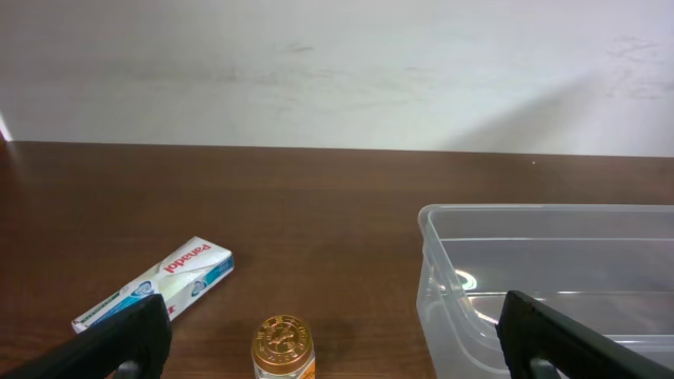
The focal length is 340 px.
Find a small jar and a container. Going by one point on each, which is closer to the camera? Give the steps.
Small jar: at (284, 357), depth ≈ 21.5 cm
Container: at (583, 256), depth ≈ 31.4 cm
Depths: 21.5 < 31.4
Answer: small jar
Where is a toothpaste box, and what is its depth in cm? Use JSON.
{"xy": [197, 264], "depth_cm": 31.4}
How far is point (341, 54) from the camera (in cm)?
57.0
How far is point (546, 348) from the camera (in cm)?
7.6
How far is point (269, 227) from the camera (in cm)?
41.9
